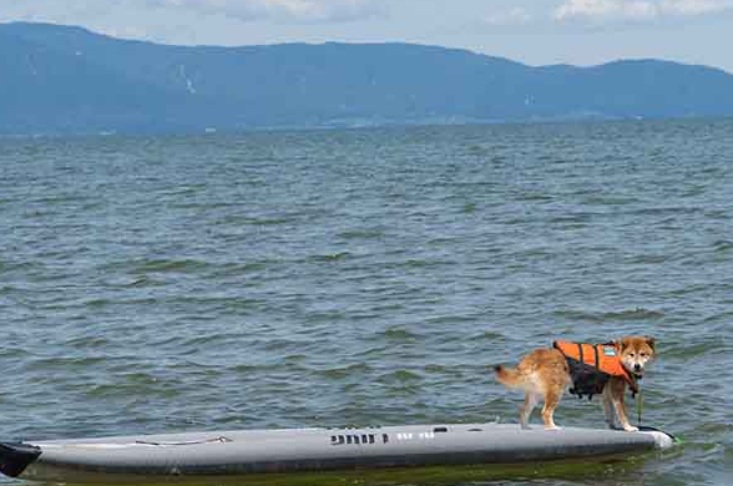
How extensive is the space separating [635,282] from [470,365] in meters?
7.18

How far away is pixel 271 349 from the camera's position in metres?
18.7

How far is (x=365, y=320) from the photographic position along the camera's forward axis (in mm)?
20689

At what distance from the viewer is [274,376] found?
1698 centimetres

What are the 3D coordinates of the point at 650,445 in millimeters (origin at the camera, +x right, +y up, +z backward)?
(2794, -1996, -12850)

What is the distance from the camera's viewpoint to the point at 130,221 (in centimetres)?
4038

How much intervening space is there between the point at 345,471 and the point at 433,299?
10212mm

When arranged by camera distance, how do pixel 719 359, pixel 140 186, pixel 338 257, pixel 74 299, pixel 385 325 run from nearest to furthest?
pixel 719 359
pixel 385 325
pixel 74 299
pixel 338 257
pixel 140 186

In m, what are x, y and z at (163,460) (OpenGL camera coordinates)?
(-1.87, -2.01, -12.11)

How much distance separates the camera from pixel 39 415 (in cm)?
1540

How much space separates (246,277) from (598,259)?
723cm

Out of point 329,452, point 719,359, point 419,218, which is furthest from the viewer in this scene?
point 419,218

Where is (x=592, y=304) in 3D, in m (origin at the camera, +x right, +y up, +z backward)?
(3.70, -1.01, -21.32)

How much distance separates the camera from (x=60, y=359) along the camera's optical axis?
60.4 feet

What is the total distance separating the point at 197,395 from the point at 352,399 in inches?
76.5

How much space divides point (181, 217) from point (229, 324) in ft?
68.8

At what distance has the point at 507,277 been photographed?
24.8 m

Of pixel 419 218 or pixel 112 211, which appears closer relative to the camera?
pixel 419 218

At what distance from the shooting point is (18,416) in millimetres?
15380

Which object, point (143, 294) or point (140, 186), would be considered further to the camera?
point (140, 186)

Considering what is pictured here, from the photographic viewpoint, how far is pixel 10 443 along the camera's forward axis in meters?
12.0

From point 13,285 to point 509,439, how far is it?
15977mm

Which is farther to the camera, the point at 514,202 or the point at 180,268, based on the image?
the point at 514,202
